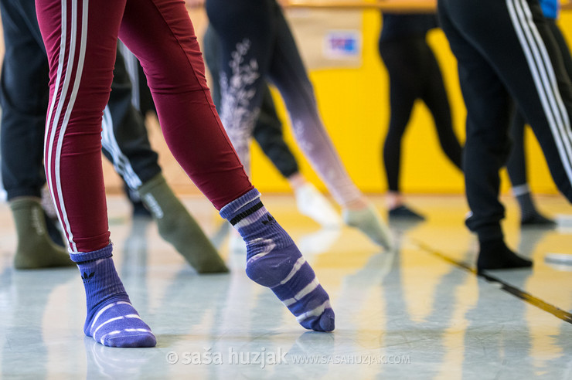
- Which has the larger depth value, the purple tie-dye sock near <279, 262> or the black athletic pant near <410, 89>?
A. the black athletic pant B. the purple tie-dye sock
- A
